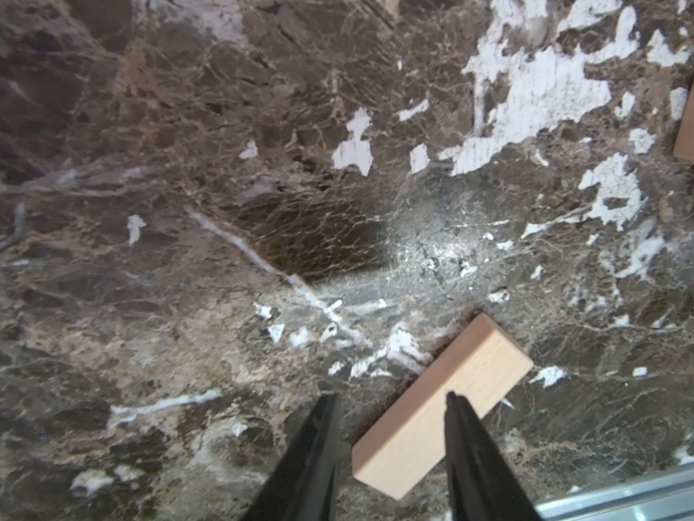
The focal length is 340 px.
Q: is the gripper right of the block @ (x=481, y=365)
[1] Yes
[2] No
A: 2
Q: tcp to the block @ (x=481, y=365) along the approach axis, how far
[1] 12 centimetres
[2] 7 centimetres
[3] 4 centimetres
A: 3
